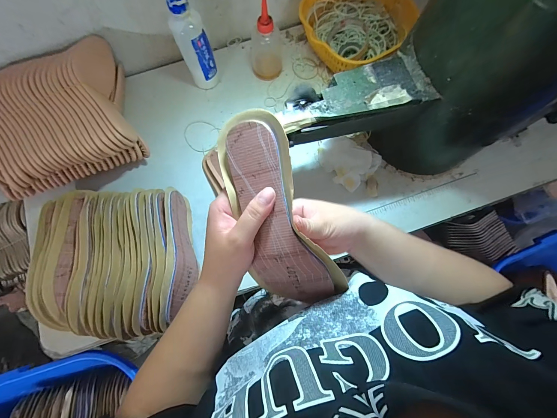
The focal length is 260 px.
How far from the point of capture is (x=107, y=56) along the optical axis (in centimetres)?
47.2

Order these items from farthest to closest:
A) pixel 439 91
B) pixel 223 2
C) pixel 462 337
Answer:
pixel 223 2 → pixel 439 91 → pixel 462 337

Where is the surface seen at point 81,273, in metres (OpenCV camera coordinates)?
(-0.301, 0.099, 0.383)

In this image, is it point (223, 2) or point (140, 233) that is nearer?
point (140, 233)

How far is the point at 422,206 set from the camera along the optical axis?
19.67 inches

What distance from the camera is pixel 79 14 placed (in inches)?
16.83

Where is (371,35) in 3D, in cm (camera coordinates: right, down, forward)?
(17.9, -33.6, 50.4)

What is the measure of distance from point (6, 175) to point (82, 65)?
0.211m

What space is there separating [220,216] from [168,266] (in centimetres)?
18.8

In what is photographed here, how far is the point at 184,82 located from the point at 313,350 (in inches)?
22.11

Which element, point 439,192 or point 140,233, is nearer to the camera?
point 140,233

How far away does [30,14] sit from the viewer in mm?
403

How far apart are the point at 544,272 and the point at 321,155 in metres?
0.741

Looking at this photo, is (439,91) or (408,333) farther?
(439,91)

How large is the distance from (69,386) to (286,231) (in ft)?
1.790

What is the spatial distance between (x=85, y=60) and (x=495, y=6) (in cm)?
56.1

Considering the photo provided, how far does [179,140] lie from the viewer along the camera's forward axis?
0.527 meters

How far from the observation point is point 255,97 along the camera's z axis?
551 millimetres

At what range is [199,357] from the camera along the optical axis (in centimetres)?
27.3

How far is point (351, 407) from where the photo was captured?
7.02 inches

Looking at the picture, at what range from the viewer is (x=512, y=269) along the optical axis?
808 millimetres

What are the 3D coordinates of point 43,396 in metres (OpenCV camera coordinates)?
(-0.432, 0.344, 0.457)

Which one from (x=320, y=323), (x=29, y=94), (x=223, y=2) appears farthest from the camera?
(x=223, y=2)
